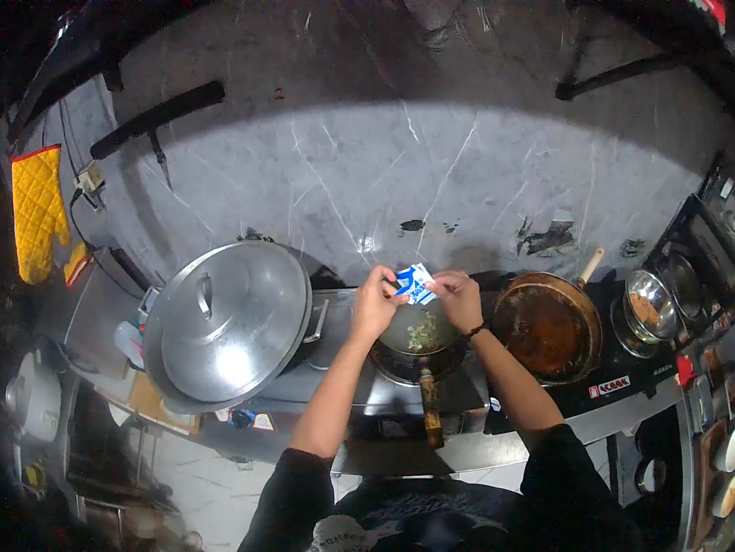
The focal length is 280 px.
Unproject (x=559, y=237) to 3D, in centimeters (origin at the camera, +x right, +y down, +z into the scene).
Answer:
(51.7, -10.5, 62.9)

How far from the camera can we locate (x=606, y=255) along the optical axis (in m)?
0.633

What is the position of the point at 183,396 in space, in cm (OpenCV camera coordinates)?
(-37.5, 23.9, 44.1)

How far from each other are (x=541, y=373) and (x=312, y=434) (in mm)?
469

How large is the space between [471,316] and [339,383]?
0.229 meters

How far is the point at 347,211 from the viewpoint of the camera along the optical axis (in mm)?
622

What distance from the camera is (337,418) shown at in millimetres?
364

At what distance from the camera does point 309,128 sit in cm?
46.8

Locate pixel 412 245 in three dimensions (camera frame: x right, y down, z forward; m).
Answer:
(0.112, -0.075, 0.698)

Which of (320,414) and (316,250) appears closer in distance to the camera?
(320,414)

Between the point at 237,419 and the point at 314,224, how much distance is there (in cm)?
50.5

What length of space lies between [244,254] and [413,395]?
49.3cm

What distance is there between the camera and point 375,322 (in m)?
0.435

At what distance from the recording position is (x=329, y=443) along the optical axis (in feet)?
1.110

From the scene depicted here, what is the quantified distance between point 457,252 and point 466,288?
295 millimetres

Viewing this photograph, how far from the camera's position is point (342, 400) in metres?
0.379

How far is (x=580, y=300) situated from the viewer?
21.99 inches

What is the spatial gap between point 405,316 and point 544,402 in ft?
1.086

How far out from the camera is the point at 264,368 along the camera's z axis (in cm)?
46.0
